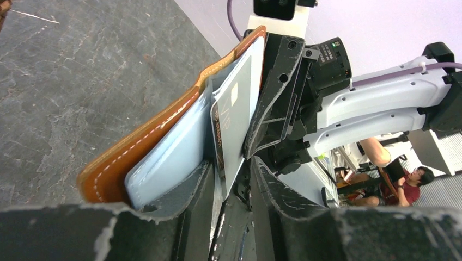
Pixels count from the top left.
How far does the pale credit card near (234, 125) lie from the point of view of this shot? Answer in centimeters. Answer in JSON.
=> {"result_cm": 15.1}
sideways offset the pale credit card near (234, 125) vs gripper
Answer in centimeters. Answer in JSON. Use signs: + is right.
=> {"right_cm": 0.2}
